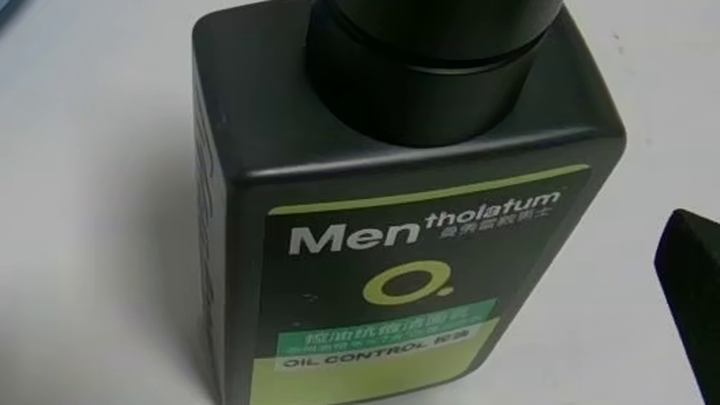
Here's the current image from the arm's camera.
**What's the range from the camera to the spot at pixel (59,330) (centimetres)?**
21.3

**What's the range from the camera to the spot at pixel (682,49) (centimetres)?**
29.4

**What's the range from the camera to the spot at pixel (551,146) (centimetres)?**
13.4

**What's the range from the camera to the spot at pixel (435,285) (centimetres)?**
16.1

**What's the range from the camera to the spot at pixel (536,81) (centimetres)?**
13.8

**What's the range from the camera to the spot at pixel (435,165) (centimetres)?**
12.9

